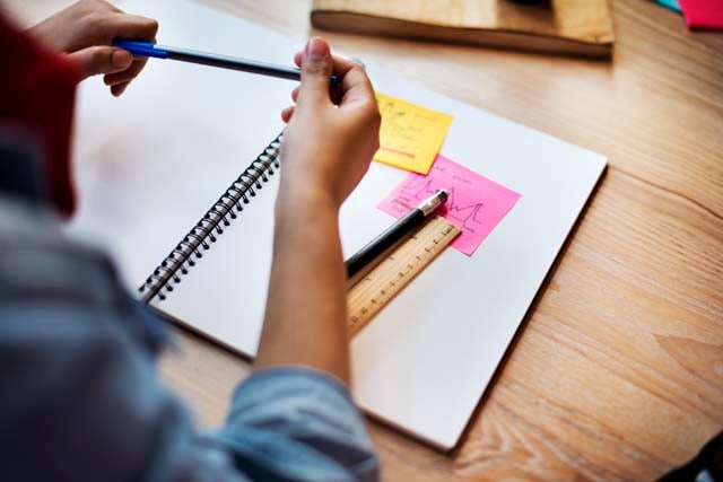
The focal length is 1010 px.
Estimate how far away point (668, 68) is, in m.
0.824
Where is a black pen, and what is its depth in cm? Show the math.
Pixel: (212, 59)
Opposite edges: (113, 43), (337, 81)
Size in the image = √((337 - 113)² + (81 - 43)²) = 227 px
Actual size ≈ 15.8 cm
Distance = focal length · actual size / size in the image = 1010 · 15.8 / 227 = 70.3 cm
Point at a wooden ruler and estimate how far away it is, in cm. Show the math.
Pixel: (398, 271)
Opposite edges: (349, 318), (449, 221)
Size in the image = √((449 - 349)² + (318 - 221)²) = 139 px
Actual size ≈ 9.1 cm
Distance = focal length · actual size / size in the image = 1010 · 9.1 / 139 = 66.1 cm
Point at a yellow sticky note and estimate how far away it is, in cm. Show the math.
Pixel: (410, 134)
Opposite edges: (377, 93), (430, 166)
Size in the image = √((430 - 377)² + (166 - 93)²) = 90 px
Actual size ≈ 6.6 cm
Distance = focal length · actual size / size in the image = 1010 · 6.6 / 90 = 74.1 cm
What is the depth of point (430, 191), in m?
0.709
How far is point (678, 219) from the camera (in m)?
0.720
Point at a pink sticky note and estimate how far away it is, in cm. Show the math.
Pixel: (461, 203)
Opposite edges: (394, 187), (508, 211)
Size in the image = √((508 - 394)² + (211 - 187)²) = 116 px
Actual size ≈ 8.2 cm
Distance = focal length · actual size / size in the image = 1010 · 8.2 / 116 = 71.4 cm
